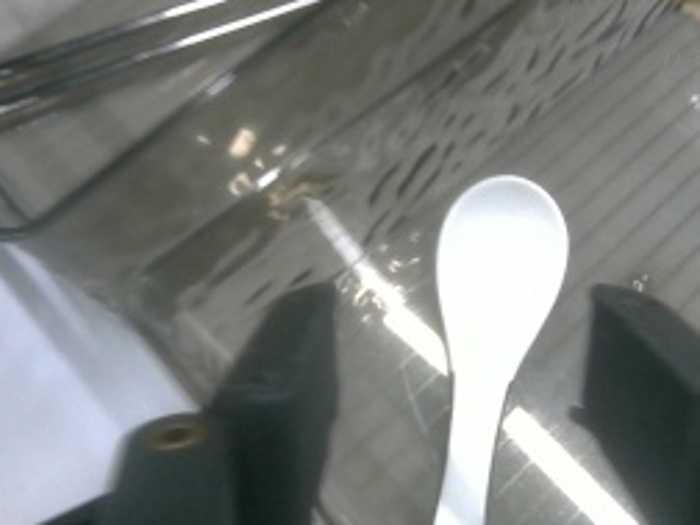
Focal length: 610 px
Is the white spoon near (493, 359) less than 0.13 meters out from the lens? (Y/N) N
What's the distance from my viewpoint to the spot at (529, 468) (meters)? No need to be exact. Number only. 0.18
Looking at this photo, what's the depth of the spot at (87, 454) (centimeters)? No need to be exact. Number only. 20
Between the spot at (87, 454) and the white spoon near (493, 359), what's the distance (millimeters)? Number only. 136
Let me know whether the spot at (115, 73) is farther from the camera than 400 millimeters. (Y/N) N
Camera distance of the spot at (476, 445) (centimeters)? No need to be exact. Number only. 18
